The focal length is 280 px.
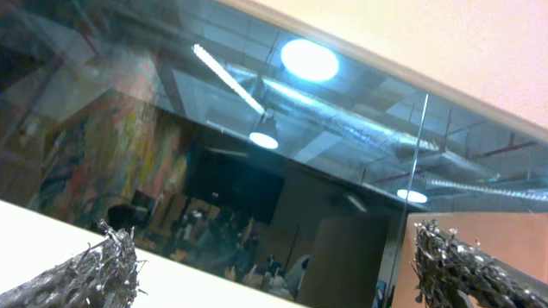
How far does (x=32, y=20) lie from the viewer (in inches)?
61.17

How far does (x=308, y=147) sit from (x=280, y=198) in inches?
37.68

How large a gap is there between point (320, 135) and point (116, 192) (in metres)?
1.470

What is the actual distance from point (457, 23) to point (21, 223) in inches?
58.74

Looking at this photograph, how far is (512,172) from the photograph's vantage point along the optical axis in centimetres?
235.1

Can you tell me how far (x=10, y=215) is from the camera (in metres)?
0.780

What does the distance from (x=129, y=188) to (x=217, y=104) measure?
111.1cm

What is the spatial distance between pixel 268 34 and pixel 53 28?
4.178 ft

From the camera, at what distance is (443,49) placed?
3.327 feet

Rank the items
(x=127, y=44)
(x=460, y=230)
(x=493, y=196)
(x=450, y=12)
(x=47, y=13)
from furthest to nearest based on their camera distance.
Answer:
(x=493, y=196) > (x=127, y=44) > (x=47, y=13) > (x=450, y=12) > (x=460, y=230)

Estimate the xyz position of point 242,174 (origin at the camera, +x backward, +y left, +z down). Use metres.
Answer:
(-1.274, 0.146, 0.094)

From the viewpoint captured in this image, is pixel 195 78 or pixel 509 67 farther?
pixel 195 78

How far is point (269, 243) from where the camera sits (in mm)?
1228

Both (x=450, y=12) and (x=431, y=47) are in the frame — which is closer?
(x=450, y=12)

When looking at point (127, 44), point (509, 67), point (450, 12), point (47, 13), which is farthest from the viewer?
point (127, 44)

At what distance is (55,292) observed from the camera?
0.060 m

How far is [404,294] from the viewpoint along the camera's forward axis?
0.824 metres

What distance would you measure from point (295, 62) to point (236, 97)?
0.584 m

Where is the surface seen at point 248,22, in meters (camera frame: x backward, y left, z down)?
(-1.745, 0.158, -0.827)

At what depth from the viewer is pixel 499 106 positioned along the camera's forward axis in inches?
43.80

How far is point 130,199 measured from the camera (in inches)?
47.21

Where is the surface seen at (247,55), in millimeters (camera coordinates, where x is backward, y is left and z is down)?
(-1937, 187, -682)

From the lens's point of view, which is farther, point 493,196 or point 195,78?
point 493,196
